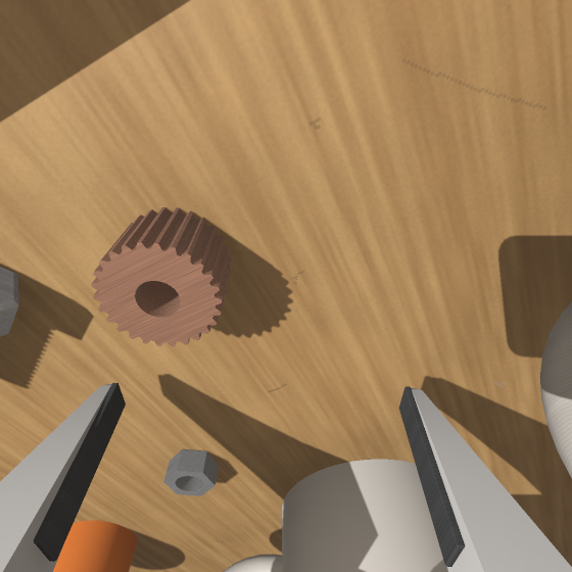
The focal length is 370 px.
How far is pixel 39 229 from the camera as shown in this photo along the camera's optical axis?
3.50 inches

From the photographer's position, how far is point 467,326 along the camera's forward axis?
0.11 meters

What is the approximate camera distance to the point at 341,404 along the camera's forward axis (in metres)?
0.12

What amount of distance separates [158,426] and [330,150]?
10.8 centimetres

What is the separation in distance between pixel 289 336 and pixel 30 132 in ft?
0.26

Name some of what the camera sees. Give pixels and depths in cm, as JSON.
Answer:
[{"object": "gear", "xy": [169, 265], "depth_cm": 7.4}, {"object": "cylinder", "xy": [97, 547], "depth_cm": 15.9}, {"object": "nut", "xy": [193, 467], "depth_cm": 13.3}]

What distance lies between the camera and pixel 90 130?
0.252 ft

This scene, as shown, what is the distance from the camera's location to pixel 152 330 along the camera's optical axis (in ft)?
0.27

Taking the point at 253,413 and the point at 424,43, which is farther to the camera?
the point at 253,413

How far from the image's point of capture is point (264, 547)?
18.4 centimetres

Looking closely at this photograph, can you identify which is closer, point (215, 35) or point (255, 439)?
point (215, 35)

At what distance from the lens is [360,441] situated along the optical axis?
0.449ft

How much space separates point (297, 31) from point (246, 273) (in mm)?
53

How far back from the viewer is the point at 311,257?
94 millimetres

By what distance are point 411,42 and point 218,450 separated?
0.14m

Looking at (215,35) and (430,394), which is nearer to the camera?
(215,35)

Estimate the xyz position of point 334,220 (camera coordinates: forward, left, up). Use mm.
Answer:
(88, -12, 16)

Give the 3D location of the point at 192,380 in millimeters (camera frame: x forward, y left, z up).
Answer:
(118, 30, -30)
